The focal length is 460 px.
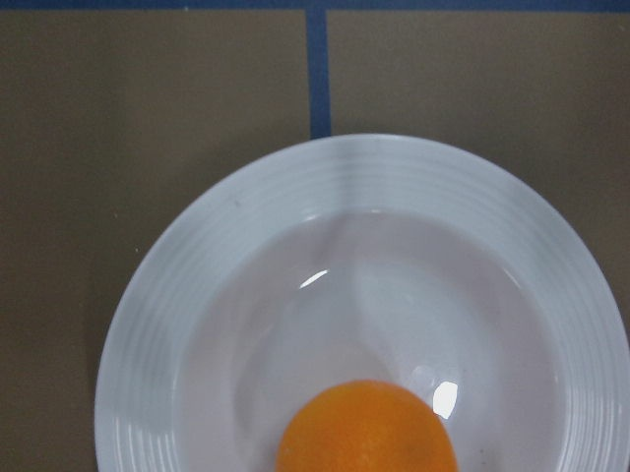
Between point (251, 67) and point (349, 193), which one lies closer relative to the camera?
point (349, 193)

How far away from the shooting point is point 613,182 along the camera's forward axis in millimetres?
230

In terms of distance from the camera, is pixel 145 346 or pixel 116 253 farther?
pixel 116 253

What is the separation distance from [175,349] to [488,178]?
144 millimetres

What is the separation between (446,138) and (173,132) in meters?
0.130

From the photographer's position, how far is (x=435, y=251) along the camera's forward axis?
200mm

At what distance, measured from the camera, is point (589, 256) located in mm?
191

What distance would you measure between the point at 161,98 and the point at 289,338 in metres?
0.125

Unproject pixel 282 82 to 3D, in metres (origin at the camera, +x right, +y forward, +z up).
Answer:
(-0.016, 0.216, 0.074)

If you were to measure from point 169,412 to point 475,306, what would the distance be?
0.456 ft

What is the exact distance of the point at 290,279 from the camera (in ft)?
0.639

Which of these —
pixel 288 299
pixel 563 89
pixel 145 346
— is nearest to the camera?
pixel 145 346

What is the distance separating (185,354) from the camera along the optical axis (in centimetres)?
18.2

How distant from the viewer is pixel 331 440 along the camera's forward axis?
167 mm

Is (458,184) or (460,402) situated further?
(460,402)

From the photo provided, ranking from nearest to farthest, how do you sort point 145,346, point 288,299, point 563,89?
point 145,346 → point 288,299 → point 563,89

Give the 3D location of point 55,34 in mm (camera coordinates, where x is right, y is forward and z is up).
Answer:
(-119, 208, 93)

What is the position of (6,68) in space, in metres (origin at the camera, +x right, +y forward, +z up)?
(-0.140, 0.207, 0.077)

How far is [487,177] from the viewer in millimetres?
188

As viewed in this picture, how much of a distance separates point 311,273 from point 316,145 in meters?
0.055

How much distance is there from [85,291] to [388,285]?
0.137 metres

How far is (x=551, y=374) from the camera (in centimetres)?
19.8

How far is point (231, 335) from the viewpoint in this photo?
19.0 centimetres
